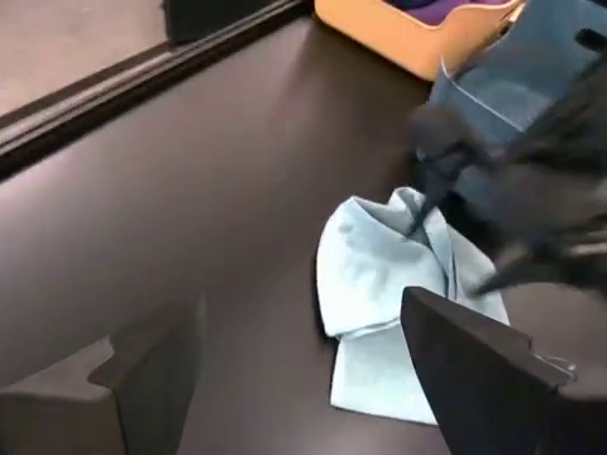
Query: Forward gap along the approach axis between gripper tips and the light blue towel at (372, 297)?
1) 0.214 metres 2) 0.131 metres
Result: 1) 0.214 metres
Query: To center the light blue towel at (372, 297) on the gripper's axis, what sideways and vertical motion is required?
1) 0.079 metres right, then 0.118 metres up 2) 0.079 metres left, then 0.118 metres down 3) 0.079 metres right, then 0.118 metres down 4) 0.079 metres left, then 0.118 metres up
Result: 3) 0.079 metres right, then 0.118 metres down
